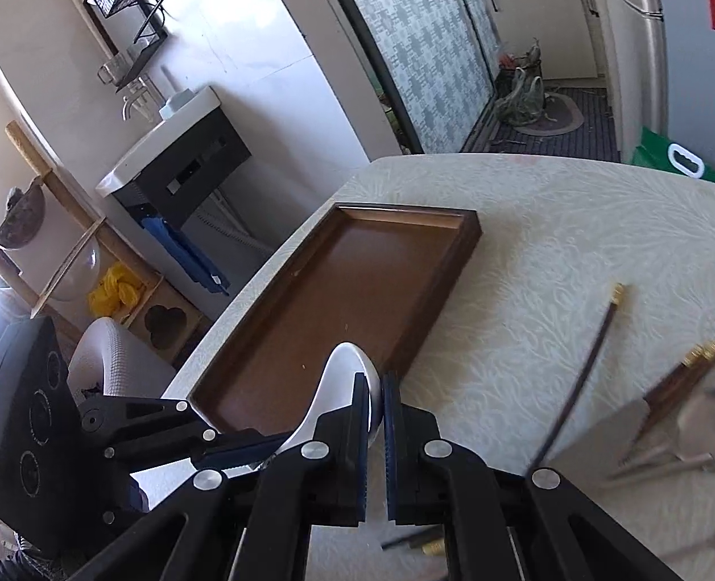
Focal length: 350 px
the tray @ (354, 271) depth from viewpoint = 34.8 cm
greater camera distance (the knife @ (597, 441), pixel (556, 215)) = pixel (556, 215)
range to pixel (520, 367) = 21.9 cm
